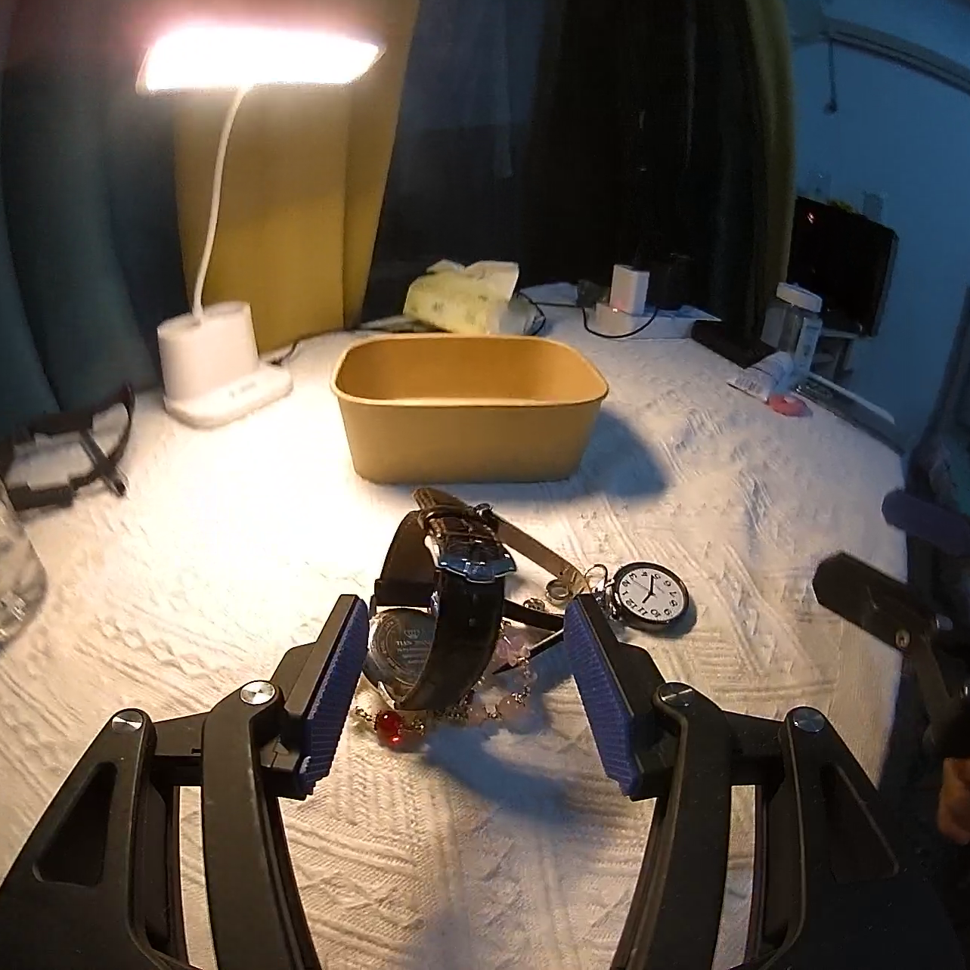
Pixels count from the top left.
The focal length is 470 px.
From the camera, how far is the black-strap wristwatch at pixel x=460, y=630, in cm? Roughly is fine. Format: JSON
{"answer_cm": 12}

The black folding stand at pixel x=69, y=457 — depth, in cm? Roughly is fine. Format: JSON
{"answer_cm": 27}

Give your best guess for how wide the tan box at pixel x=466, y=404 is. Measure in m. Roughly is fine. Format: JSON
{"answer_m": 0.14}

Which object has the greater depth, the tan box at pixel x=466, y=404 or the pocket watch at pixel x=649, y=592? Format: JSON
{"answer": "tan box"}

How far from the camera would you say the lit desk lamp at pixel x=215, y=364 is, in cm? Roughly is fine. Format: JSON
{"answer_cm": 34}

